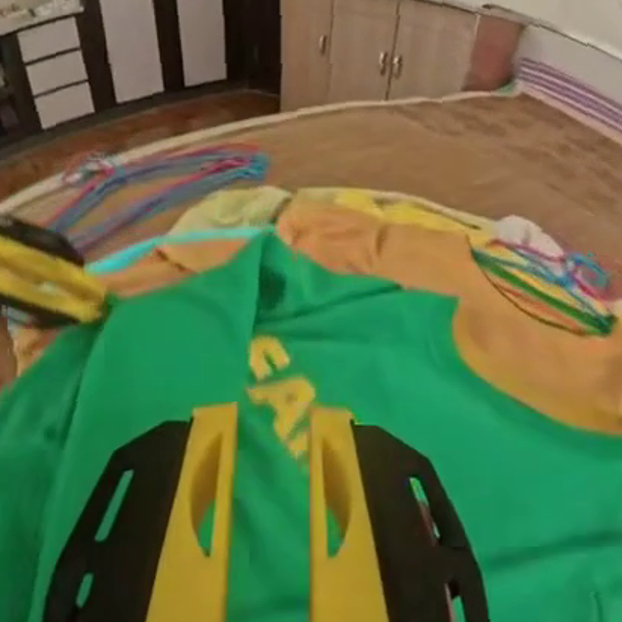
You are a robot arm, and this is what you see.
depth to the surface at (x=381, y=541): 7 centimeters
the surface at (x=495, y=77) camera depth: 160 centimeters
camera distance difference the surface at (x=127, y=138) vs the surface at (x=577, y=302): 182 centimeters
sensor-to-surface at (x=136, y=92) distance: 252 centimeters
the surface at (x=402, y=186) camera range: 75 centimeters
viewer distance to the surface at (x=178, y=227): 55 centimeters
the surface at (x=402, y=186) to the surface at (x=577, y=302) dist: 37 centimeters
